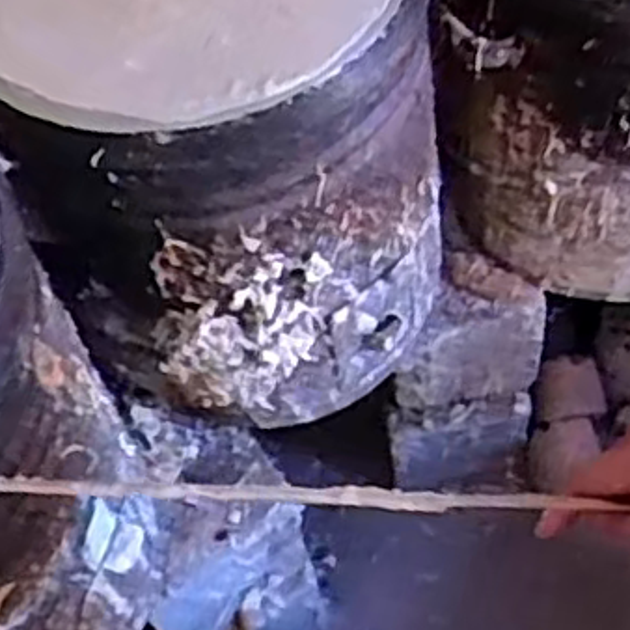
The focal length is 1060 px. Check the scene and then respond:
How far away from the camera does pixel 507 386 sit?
130.5cm

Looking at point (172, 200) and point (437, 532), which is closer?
point (172, 200)

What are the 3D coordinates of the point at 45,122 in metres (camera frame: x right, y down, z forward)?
(-0.195, -0.140, 0.776)

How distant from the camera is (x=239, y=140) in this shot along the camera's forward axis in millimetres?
761

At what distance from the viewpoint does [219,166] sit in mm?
776

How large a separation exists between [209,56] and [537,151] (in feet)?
1.24

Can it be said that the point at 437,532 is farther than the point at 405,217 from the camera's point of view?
Yes

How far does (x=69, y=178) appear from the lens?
2.696 ft

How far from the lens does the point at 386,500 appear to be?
55.9 cm

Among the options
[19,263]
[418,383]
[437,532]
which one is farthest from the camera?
[437,532]

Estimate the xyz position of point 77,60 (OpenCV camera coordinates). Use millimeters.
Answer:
(-175, -188, 784)

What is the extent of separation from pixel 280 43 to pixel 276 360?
0.31m

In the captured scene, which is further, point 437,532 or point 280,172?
point 437,532

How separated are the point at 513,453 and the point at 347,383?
1.416 feet

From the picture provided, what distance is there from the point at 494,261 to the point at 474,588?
1.518ft

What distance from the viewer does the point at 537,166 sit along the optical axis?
102.9 centimetres

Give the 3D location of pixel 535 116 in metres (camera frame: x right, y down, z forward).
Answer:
(0.207, -0.186, 0.973)

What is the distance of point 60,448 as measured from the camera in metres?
0.82

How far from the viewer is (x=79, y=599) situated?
91.4 cm

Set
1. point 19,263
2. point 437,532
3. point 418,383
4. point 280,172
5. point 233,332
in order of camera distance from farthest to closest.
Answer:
1. point 437,532
2. point 418,383
3. point 233,332
4. point 280,172
5. point 19,263

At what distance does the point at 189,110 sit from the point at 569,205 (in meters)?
0.46

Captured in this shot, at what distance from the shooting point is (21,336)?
73.4cm

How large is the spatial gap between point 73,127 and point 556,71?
419 millimetres
